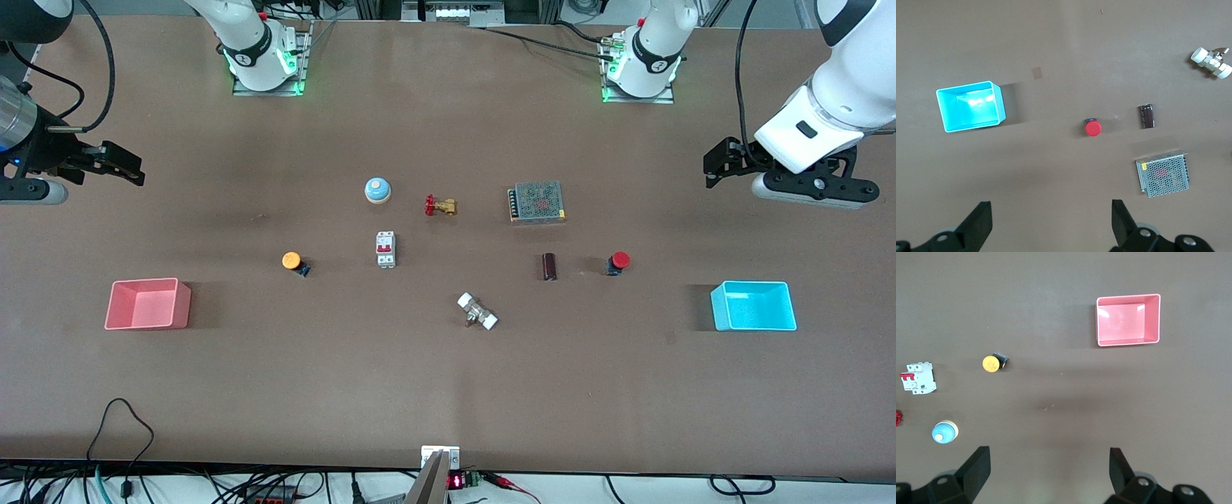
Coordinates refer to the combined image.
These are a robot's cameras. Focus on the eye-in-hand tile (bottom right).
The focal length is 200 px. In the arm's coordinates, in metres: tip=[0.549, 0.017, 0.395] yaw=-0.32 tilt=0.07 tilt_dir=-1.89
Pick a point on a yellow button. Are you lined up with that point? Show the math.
Yellow button: at (991, 363)
Where the gripper would land: (1059, 374)
Offset right in the picture ≈ -0.155 m
Offset up in the picture ≈ 0.041 m
Picture right, in the arm's axes = (cos(yaw), sin(yaw)) = (cos(-0.32), sin(-0.32)) = (0.949, -0.315)
Picture up, in the arm's axes = (-sin(yaw), cos(yaw)) = (0.315, 0.949)
Move = offset right × picture right + offset up × picture up = -0.155 × (0.949, -0.315) + 0.041 × (0.315, 0.949) = (-0.134, 0.088) m
Goal = tip + move = (0.549, 0.017) + (-0.134, 0.088) = (0.415, 0.105) m
Length of the move = √((-0.134)² + 0.088²) = 0.160 m
Lined up (within 0.02 m)? 0.160 ≥ 0.02, so no
